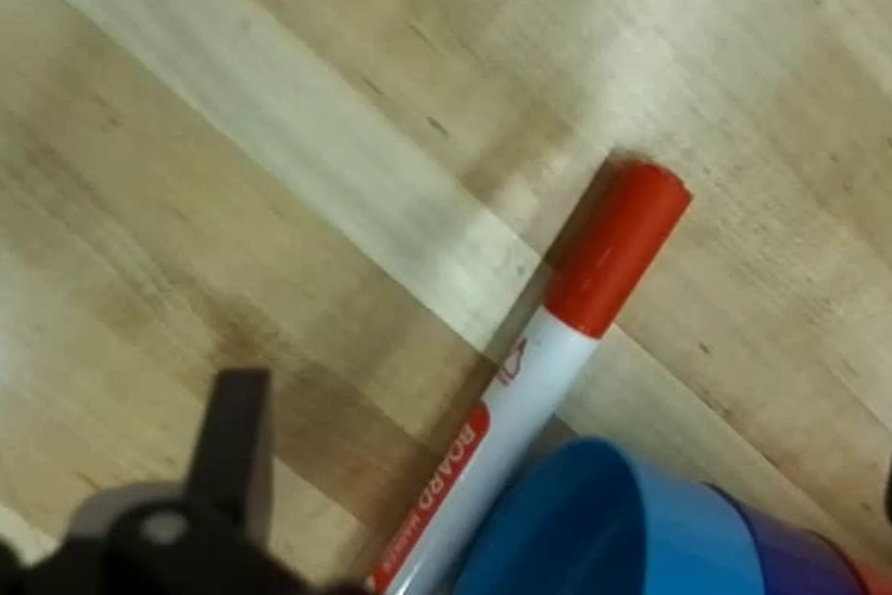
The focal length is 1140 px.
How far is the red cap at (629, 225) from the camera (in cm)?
25.2
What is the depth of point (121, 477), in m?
0.280
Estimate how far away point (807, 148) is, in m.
0.261
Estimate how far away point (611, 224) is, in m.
0.257
